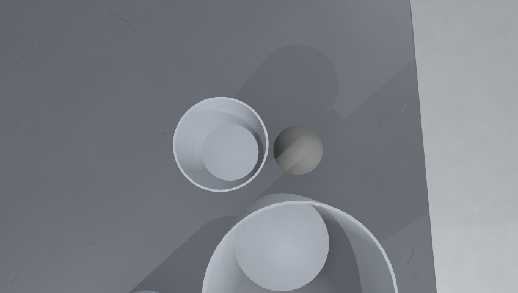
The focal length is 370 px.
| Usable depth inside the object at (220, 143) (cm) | 8.0 |
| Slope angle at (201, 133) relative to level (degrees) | 83 |
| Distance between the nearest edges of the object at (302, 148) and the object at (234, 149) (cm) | 0.8 |
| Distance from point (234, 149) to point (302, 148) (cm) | 7.0 |
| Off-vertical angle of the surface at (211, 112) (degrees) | 3 |
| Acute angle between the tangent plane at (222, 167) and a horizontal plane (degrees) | 0 |
